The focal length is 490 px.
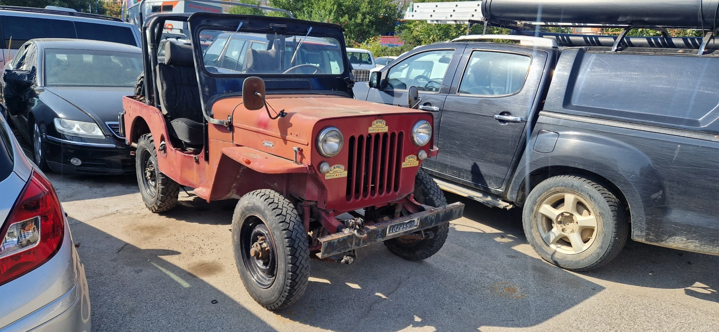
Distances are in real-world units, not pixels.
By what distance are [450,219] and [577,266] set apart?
4.27ft

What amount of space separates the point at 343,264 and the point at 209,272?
1.08 metres

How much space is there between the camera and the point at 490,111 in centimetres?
474

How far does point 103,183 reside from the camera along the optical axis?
6.10 m

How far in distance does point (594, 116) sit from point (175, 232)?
394 cm

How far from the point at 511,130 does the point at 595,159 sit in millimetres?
840

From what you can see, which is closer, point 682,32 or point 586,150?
point 586,150

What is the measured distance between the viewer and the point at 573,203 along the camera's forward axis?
13.5 feet

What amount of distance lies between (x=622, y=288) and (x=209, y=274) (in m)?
3.31

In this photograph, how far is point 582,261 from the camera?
407 cm

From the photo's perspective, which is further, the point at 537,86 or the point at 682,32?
the point at 682,32

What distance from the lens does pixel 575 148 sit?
4.08 meters

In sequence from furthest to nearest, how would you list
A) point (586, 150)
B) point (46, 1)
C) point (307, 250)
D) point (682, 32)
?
point (46, 1)
point (682, 32)
point (586, 150)
point (307, 250)

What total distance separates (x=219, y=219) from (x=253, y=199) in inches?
76.6

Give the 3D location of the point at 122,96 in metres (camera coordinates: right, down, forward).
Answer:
(-3.11, -0.91, 6.39)

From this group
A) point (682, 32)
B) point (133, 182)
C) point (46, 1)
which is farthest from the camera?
point (46, 1)

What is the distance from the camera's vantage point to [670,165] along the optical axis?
3594mm

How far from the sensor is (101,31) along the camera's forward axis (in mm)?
9492

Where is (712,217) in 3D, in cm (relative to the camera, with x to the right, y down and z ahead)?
(251, 36, 346)

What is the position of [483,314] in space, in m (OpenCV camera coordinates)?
(0.88, 1.05, 3.45)

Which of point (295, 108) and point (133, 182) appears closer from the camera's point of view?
point (295, 108)

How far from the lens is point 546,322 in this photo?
337 cm

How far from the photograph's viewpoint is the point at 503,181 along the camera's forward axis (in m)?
4.68
